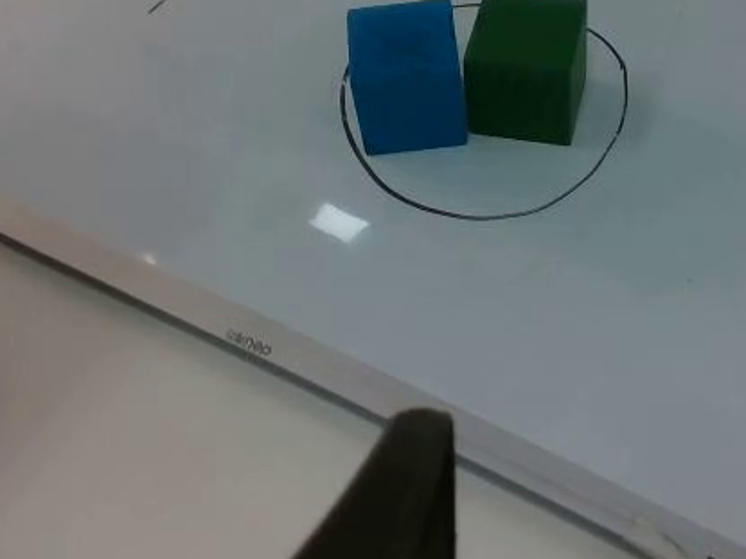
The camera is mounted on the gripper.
[request] If the green cube at (525, 60) were nudged slightly leftward in the image, would it get farther sideways from the blue cube at (401, 44)?
[reply] No
[request] Scanning the photo from the right edge inward, does the green cube at (525, 60) show up later than the blue cube at (401, 44)?
[reply] No
